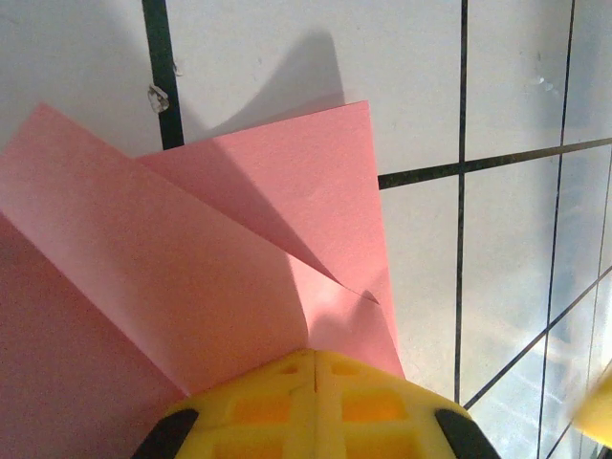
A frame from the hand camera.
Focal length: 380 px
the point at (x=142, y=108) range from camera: 6.3 centimeters
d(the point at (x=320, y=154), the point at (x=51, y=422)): 7.2 centimeters
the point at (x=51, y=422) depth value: 6.0 centimeters
